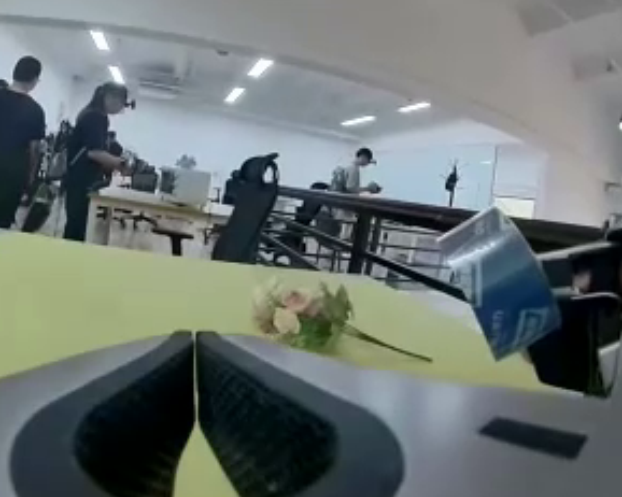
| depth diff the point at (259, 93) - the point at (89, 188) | 11.0ft |
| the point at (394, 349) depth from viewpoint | 1.9ft |
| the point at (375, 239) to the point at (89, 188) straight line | 8.5ft |
